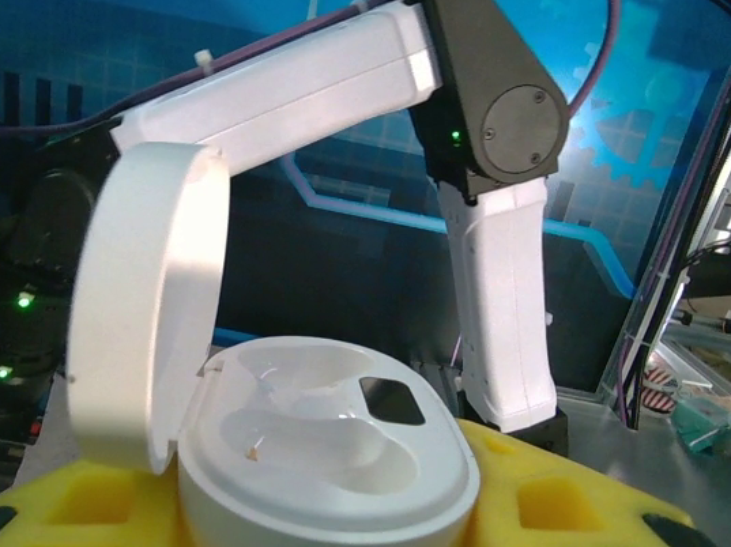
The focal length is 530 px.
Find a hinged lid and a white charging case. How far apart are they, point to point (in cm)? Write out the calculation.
Hinged lid: pixel (146, 295), depth ≈ 5.4 cm
White charging case: pixel (327, 468), depth ≈ 6.4 cm
Gap in the image plane ≈ 2.9 cm
Depth gap = 6.4 - 5.4 = 1.0 cm
Total distance = sqrt(gap in the image plane^2 + depth gap^2) = sqrt(2.9^2 + 1.0^2) = 3.1 cm
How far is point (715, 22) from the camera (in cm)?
62.3
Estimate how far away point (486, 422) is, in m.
0.41
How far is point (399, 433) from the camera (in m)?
0.07
